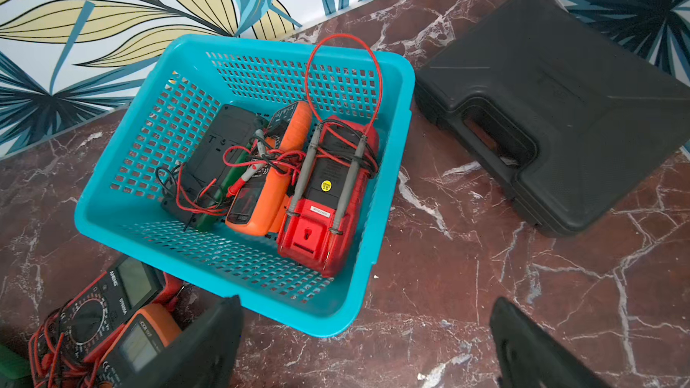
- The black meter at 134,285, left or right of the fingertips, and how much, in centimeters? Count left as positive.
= +29.7
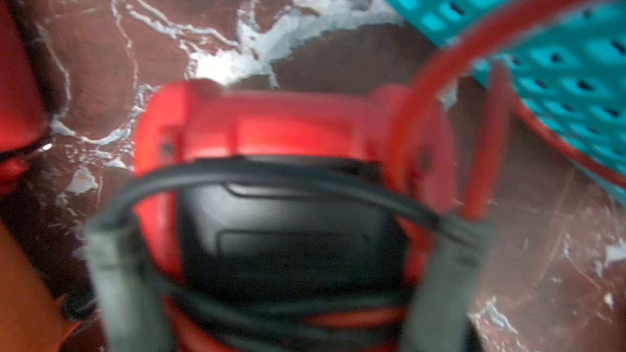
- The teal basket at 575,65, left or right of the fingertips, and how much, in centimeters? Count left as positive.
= -6.6
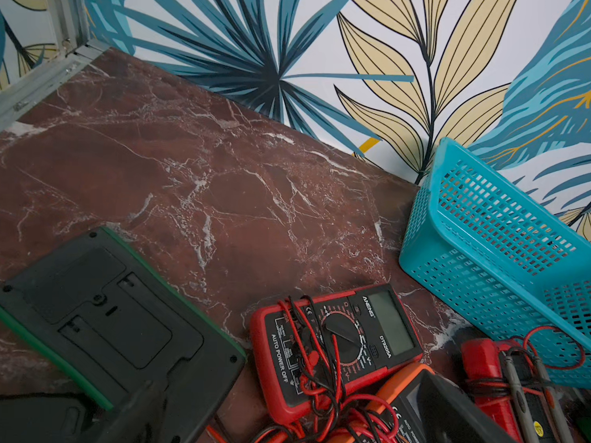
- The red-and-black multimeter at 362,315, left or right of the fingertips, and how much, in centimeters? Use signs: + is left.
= -7.5
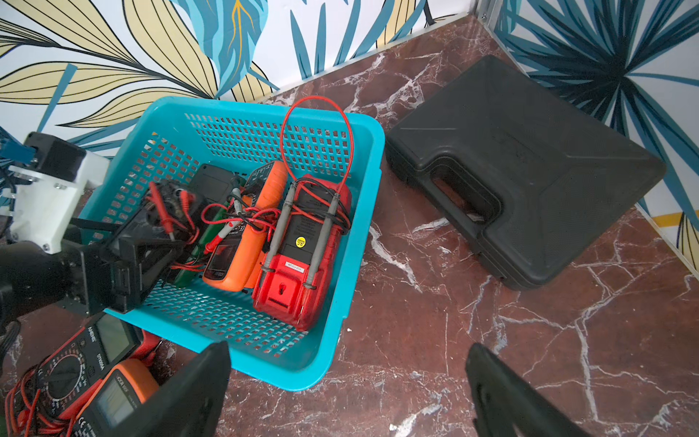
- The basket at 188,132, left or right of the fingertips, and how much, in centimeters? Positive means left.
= +24.9
